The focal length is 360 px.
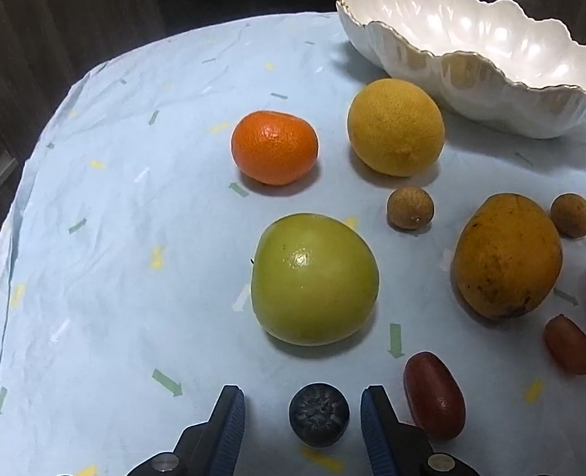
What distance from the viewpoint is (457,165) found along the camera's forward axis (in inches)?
8.15

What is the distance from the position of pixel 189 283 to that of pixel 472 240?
4.97 inches

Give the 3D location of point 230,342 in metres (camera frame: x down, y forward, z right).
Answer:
(0.042, 0.141, -0.026)

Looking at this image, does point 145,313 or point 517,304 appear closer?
point 517,304

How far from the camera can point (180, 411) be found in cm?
12.3

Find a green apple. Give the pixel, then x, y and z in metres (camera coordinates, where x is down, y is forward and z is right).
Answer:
(313,279), at (0.013, 0.111, 0.006)

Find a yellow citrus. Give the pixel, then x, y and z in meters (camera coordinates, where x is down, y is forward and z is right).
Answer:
(394, 127), at (-0.057, 0.169, 0.049)

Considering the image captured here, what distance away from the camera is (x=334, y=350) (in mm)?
136

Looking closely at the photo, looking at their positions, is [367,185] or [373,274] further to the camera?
[367,185]

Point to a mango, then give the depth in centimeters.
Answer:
(507, 256), 12.2 centimeters

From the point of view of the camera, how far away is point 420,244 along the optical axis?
0.169m

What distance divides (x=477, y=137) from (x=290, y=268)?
0.638 ft

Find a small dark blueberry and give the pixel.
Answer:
[318,413]

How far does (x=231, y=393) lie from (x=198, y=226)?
0.100 meters

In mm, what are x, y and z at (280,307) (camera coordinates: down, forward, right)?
(22, 113, -4)

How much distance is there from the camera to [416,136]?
170 mm

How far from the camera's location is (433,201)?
0.556 feet

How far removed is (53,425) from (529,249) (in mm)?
217

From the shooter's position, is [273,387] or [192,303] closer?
[273,387]

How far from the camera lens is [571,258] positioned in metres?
0.156

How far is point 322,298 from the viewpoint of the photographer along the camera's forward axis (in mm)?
111
